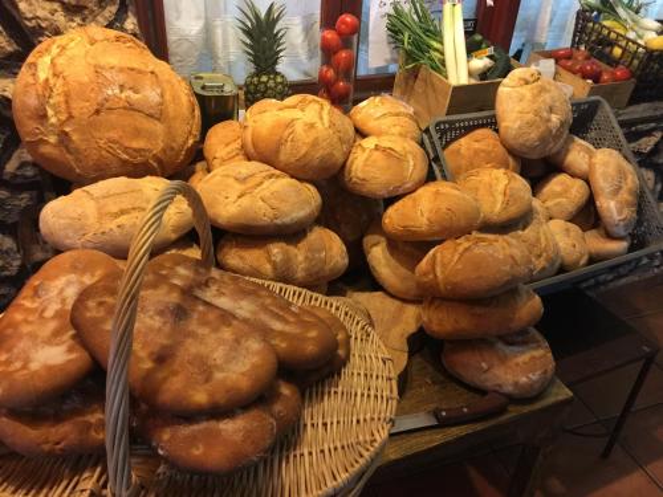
The span of the large round crusty loaf at x=104, y=108 from edge to edge is 1.2 ft.
In camera coordinates, the large round crusty loaf at x=104, y=108 has a depth of 5.3 ft.
The vector from the knife at x=451, y=415 to the large round crusty loaf at x=104, y=108 has a length of 3.0 ft.
From the image, the width of the knife is estimated at 0.1 ft.
